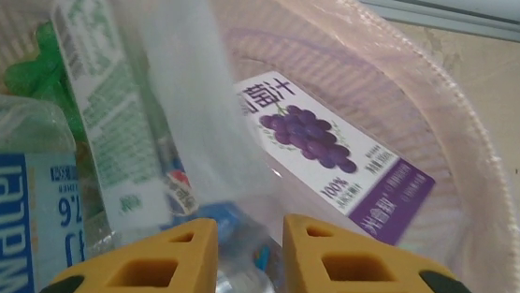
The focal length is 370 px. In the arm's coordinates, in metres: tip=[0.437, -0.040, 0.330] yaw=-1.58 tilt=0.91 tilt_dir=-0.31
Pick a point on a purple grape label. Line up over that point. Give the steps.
Purple grape label: pixel (390, 206)
Where the gripper would land: (134, 246)
Offset right in the image ≈ 0.067 m
Offset up in the image ≈ 0.012 m
Image right, in the arm's axes = (cos(yaw), sin(yaw)) = (cos(-1.58), sin(-1.58)) = (-0.009, -1.000)
Image up, in the arm's axes = (-sin(yaw), cos(yaw)) = (1.000, -0.009)
Move = offset right · image right + offset up · image up = 0.067 · (-0.009, -1.000) + 0.012 · (1.000, -0.009) = (0.011, -0.067) m
Target = tip + move = (0.437, -0.040) + (0.011, -0.067) = (0.448, -0.107) m
Length of the move = √(0.011² + (-0.067)²) = 0.068 m
Lined up to begin with (within 0.02 m)? 0.068 ≥ 0.02, so no
